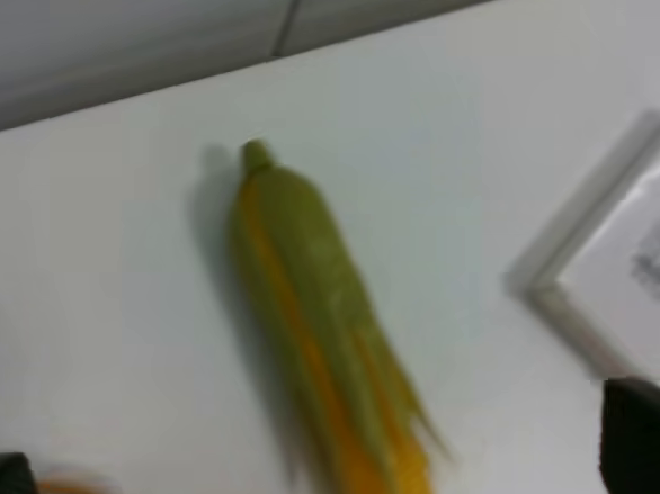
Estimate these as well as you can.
**The spot at (7, 314) or the spot at (373, 221), farther from camera?
1) the spot at (7, 314)
2) the spot at (373, 221)**
2

**Distance of the spot at (86, 52) from the lens?
1) 34.5 centimeters
2) 18.4 centimeters
3) 65.0 centimeters
4) 9.8 centimeters**
1

**I'd like the distance from the camera to the spot at (235, 90).
1) 35.4 centimeters
2) 18.2 centimeters**
1

**does the spot at (363, 106) exceed 18 centimeters in distance from the camera
1) Yes
2) No**
1

